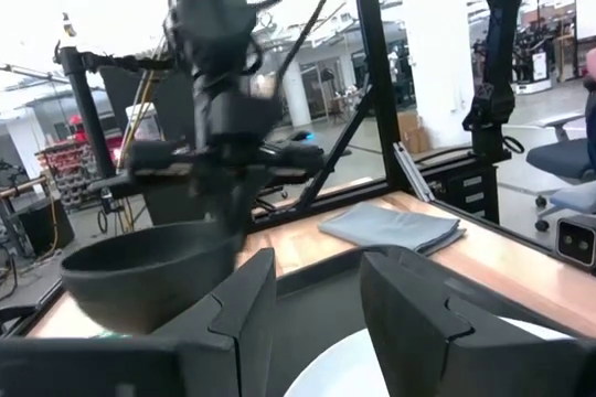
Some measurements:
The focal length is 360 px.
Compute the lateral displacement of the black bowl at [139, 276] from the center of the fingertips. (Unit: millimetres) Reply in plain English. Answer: I'd say 116 mm left.
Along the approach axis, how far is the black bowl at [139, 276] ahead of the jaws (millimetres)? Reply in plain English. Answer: Looks like 126 mm.
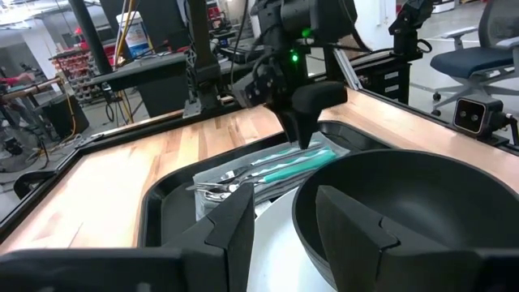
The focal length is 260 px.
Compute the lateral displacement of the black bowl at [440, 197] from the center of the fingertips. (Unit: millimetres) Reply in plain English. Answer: I'd say 146 mm right.
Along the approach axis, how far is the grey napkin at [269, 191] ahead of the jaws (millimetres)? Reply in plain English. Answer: Looks like 217 mm.
